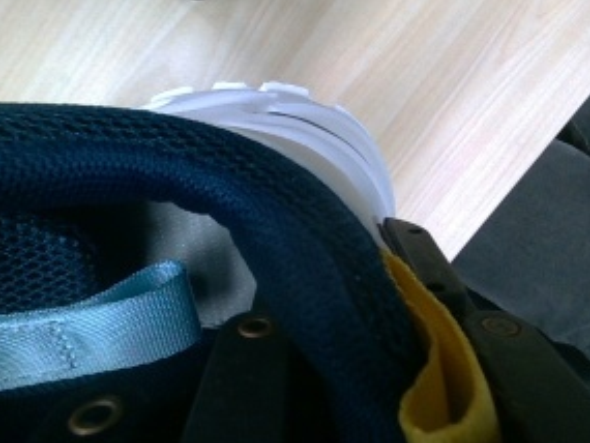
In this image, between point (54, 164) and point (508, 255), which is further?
point (508, 255)

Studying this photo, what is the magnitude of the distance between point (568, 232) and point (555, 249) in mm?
20

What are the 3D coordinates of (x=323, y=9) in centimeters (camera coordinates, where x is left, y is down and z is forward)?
(-2.0, -14.1, 30.0)

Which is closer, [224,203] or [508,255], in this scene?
[224,203]

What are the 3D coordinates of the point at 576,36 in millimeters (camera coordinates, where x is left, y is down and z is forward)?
(-203, -134, 316)

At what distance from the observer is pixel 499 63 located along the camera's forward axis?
0.317 metres

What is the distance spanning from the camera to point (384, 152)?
1.074ft

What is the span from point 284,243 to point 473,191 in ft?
0.987

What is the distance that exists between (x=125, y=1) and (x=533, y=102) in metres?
0.290

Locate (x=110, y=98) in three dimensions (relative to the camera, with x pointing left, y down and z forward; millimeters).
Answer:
(122, -82, 304)

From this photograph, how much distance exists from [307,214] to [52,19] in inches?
11.47

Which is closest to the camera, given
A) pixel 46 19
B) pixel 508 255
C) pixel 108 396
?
pixel 108 396

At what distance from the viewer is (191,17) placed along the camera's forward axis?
0.295m

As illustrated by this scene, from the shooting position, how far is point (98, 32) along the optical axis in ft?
0.959

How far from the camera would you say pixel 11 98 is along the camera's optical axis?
0.979ft

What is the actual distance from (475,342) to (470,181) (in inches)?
11.45

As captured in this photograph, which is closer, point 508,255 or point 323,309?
point 323,309

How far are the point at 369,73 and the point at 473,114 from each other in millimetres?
83

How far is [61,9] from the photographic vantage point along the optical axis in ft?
0.943

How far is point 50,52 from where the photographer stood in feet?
0.962

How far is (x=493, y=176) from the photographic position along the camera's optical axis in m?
0.338

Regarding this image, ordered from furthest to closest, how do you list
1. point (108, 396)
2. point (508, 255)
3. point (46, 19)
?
point (508, 255) > point (46, 19) > point (108, 396)

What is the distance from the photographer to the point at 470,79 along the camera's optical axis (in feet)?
1.044
